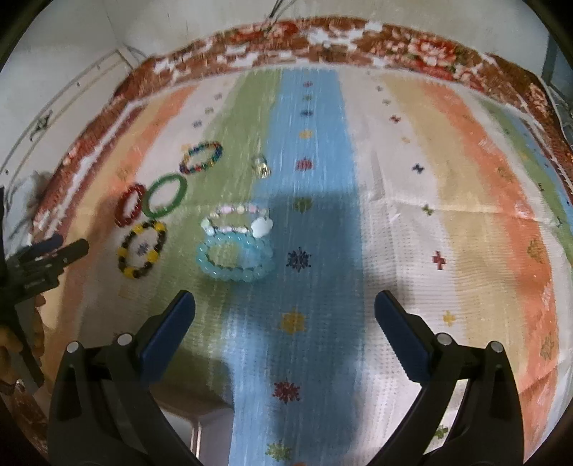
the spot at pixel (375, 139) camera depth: 262 millimeters.
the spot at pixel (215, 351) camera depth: 163 millimeters.
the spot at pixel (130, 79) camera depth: 608 millimeters.
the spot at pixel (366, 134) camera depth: 269 millimeters.
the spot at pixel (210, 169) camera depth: 276 millimeters.
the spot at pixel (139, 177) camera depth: 297 millimeters.
